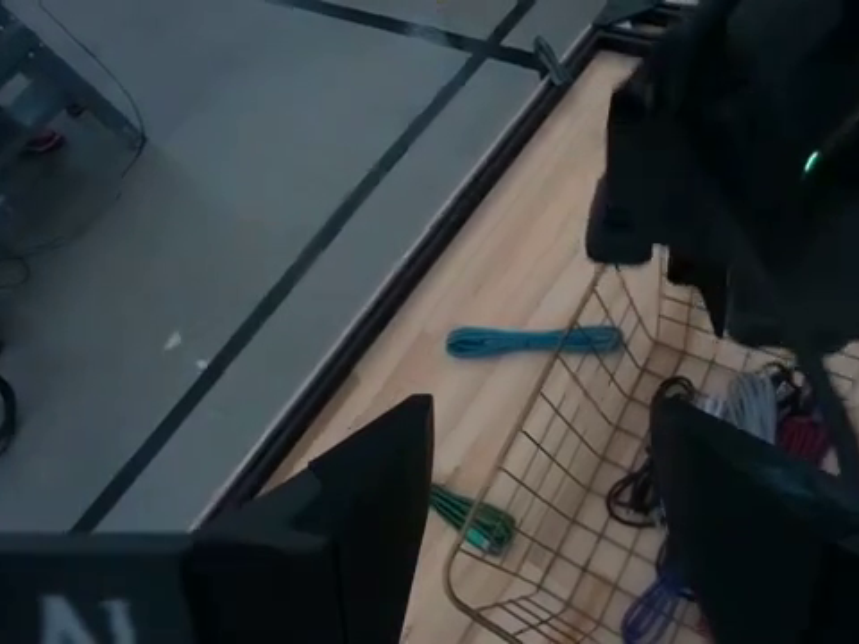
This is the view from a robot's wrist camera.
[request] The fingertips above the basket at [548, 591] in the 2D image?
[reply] Yes.
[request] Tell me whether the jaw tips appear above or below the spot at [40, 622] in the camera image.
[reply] Above.
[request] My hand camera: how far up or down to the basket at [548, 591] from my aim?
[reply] 28.9 cm down.
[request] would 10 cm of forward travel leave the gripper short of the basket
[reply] Yes.
